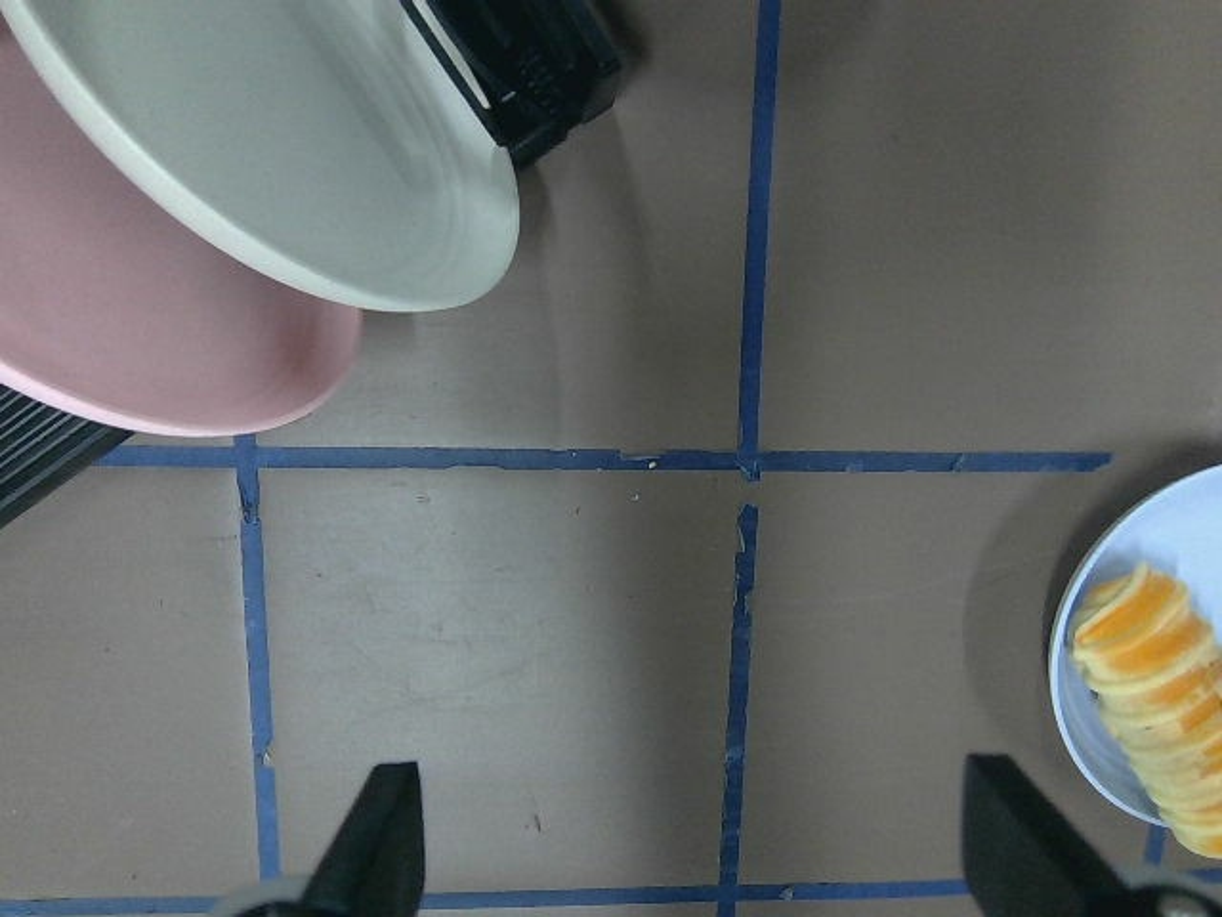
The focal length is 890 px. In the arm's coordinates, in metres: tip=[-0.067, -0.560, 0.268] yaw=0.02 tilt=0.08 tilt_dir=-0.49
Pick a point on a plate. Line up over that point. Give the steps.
Plate: pixel (302, 132)
Where the gripper would land: (604, 493)
Error right in the image ~ -0.107 m
Error up in the image ~ 0.149 m
Image right, in the arm's axes = (cos(yaw), sin(yaw)) = (cos(0.02), sin(0.02)) = (1.000, 0.020)
Image up, in the arm's axes = (-sin(yaw), cos(yaw)) = (-0.020, 1.000)
Move = error right * image right + error up * image up = -0.107 * (1.000, 0.020) + 0.149 * (-0.020, 1.000) = (-0.110, 0.147) m
New position = tip + move = (-0.067, -0.560) + (-0.110, 0.147) = (-0.177, -0.413) m
Length of the move = sqrt((-0.110)**2 + 0.147**2) = 0.184 m
Lined up before moving (within 0.02 m)? 0.184 >= 0.02, so no
